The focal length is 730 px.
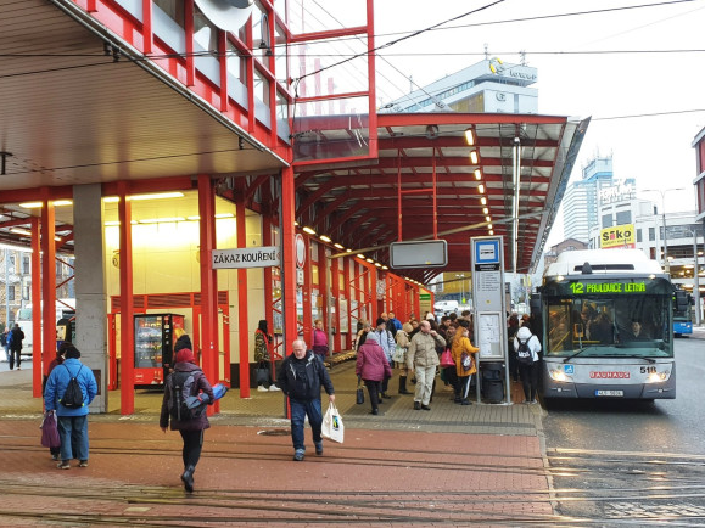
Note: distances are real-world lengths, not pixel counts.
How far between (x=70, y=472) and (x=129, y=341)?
5.39 metres

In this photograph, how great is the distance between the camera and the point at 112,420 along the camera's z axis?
1335cm

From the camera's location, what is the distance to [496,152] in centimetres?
1732

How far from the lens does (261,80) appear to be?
1323cm

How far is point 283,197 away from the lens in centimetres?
1380

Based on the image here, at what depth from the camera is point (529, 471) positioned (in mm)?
8689

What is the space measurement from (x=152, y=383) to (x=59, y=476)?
931 centimetres

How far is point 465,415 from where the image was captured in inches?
518

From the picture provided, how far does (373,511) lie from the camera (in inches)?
274

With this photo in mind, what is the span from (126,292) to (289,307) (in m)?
3.36

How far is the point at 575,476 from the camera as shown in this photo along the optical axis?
8521mm

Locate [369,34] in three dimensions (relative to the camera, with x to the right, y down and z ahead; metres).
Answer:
(0.30, -4.06, 12.99)

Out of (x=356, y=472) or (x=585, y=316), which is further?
(x=585, y=316)

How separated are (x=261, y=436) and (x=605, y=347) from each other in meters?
6.41

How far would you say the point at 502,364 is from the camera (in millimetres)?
14737

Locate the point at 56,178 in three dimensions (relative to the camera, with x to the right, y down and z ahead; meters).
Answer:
(-5.71, -1.66, 13.95)

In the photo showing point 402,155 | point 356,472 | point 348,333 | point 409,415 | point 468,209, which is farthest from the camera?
point 348,333

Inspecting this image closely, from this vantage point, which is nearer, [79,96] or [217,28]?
[79,96]

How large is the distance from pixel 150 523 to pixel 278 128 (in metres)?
8.40

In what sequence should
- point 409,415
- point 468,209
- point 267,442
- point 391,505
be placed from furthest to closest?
point 468,209 → point 409,415 → point 267,442 → point 391,505

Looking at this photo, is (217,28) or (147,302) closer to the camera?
(217,28)

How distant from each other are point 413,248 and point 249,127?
597cm

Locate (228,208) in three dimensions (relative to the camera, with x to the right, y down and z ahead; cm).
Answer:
(-303, -135, 1780)
